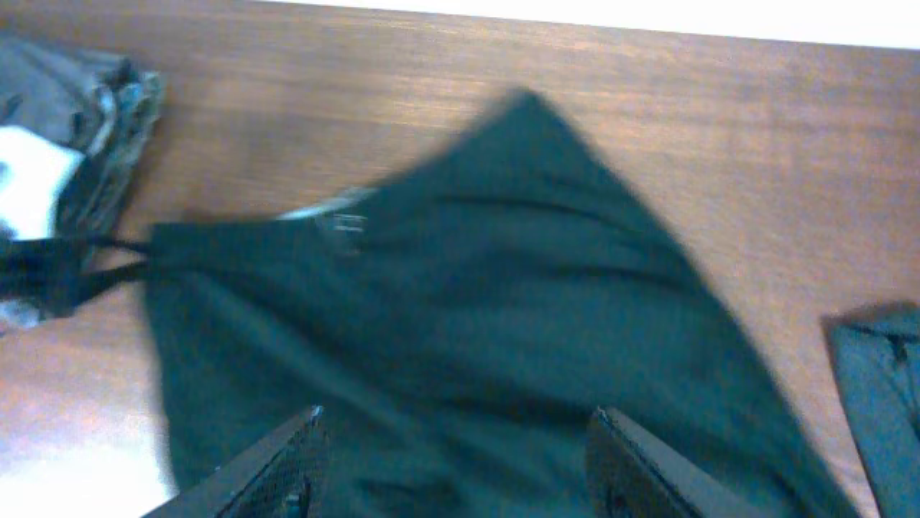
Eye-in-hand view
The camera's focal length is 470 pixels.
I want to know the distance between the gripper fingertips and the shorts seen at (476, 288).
Approximately 337 millimeters.
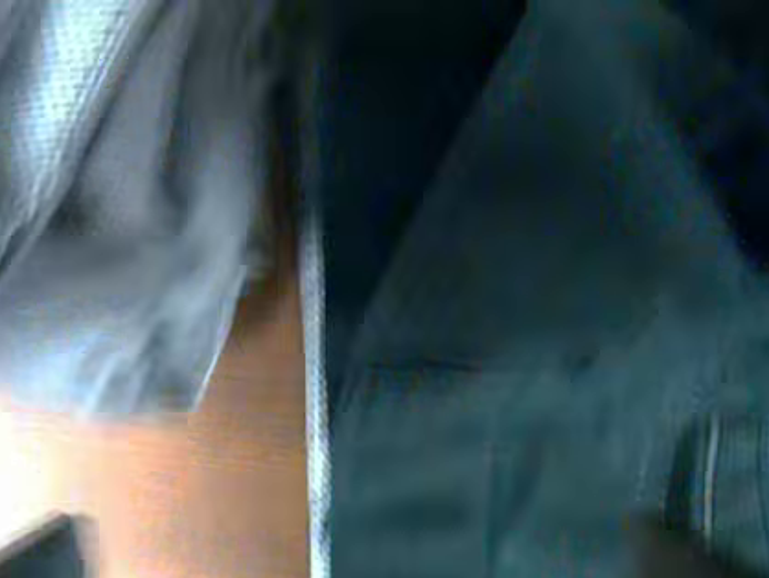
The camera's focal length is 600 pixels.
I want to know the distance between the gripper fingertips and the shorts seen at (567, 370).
Approximately 104 millimeters.
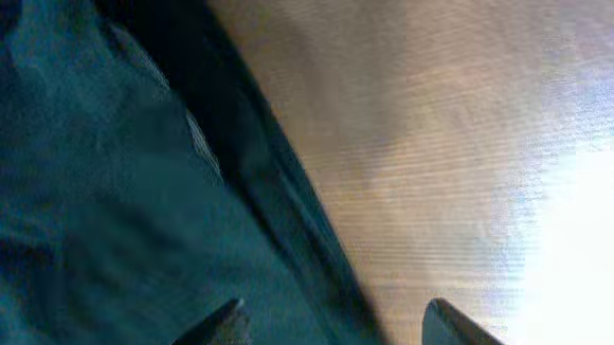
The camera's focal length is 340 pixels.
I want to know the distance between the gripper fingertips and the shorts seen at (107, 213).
Approximately 162 millimeters.
